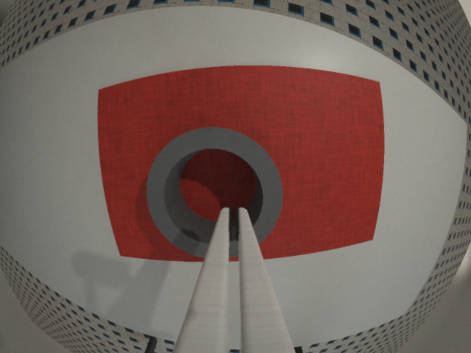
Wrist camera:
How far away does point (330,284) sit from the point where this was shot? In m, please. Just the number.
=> 0.216
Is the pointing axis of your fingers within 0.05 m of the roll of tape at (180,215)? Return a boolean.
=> False
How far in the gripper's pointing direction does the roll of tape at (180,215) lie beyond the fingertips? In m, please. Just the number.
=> 0.041
